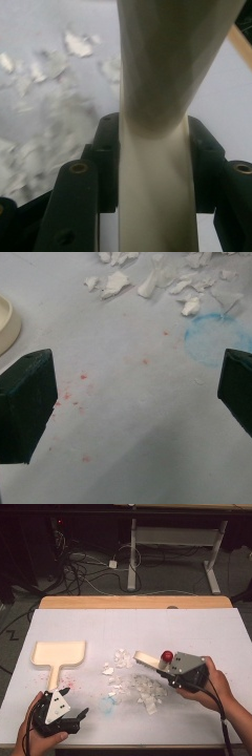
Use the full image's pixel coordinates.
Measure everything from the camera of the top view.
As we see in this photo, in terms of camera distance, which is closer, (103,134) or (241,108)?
(103,134)

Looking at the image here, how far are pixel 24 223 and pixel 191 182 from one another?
0.06 metres

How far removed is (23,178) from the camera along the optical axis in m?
0.17

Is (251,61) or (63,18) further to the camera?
(251,61)

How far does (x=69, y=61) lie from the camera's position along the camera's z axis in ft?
0.79

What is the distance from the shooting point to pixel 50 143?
0.628 feet

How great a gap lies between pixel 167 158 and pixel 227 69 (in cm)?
31.7

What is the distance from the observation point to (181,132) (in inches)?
3.62

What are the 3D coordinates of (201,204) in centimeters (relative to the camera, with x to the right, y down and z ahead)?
(2.7, 2.8, 8.2)

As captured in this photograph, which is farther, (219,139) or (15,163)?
(219,139)

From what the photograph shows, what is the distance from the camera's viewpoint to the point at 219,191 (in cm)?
7.5

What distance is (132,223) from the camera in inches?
2.93

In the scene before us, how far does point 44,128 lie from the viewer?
19.6 cm

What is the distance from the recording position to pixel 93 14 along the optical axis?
292mm

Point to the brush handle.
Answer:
[155,79]

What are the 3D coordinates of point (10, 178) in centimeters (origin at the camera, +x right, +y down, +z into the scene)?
(-8.5, 3.8, 16.9)

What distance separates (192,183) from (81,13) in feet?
0.89
